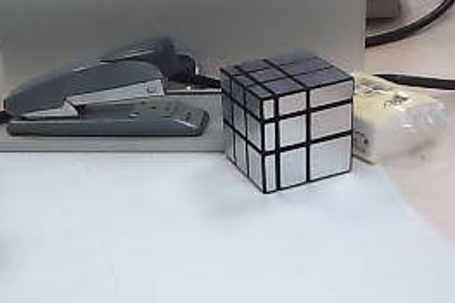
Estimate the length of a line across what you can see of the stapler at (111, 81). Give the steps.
True span: about 5.4 cm
Edge pixels: (111, 51), (111, 135)
Span in the image = 135 - 51 = 84 px
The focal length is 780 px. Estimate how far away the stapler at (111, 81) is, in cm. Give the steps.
Depth = focal length * true span / span in the image = 780 * 5.4 / 84 = 50.1 cm
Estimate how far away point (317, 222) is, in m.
0.420
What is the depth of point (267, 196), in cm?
44.8
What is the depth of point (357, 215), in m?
0.422
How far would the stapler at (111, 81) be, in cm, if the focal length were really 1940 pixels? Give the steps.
Depth = focal length * true span / span in the image = 1940 * 5.4 / 84 = 124.7 cm
